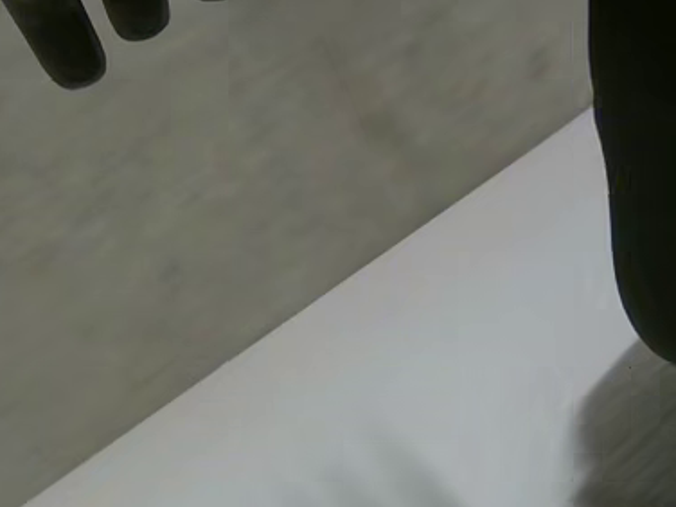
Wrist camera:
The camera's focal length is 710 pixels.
**What's the 3D distance the grey concrete wall at (128, 241) to pixel (204, 54) (mm)?**
It comes to 177 mm.

**what depth is pixel (17, 295) at
[mm]**
Roughly 596 mm.

**Where along the depth axis is the grey concrete wall at (128, 241), counting from the camera (mm)?**
618 mm, roughly.

**How far away does pixel (26, 333) sit from the point where this was shot (mm)?**
Depth: 603 mm.

**depth of pixel (213, 243)
[mm]**
Maybe 641 mm.

**For this image, determine the depth of pixel (378, 288). [mm]**
That's 612 mm.

